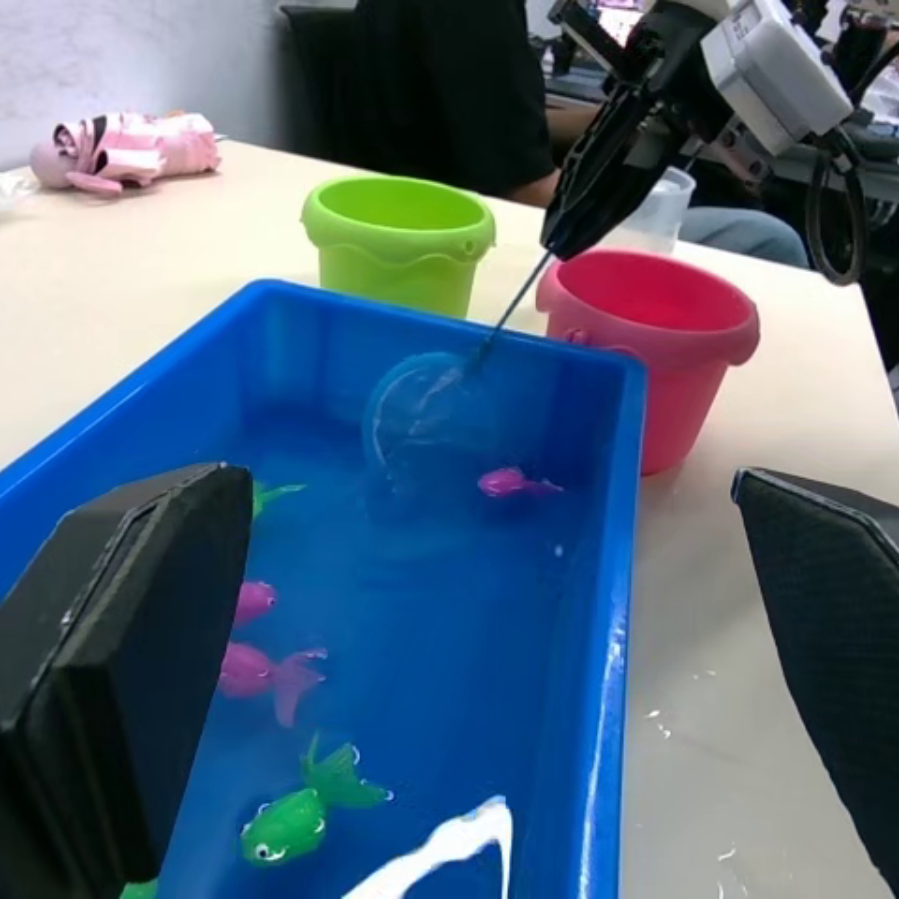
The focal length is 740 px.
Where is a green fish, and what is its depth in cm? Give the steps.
Pixel: (285, 828)
Edges: (241, 855), (357, 763)
Size in the image = √((357 - 241)² + (855 - 763)²) = 148 px
Physical size ≈ 4.0 cm
Distance = focal length · physical size / size in the image = 740 · 4.0 / 148 = 20.0 cm
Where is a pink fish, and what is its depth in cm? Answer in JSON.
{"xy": [248, 673], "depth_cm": 24.3}
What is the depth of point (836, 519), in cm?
7.7
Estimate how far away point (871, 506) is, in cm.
7.6
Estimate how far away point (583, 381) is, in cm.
32.6
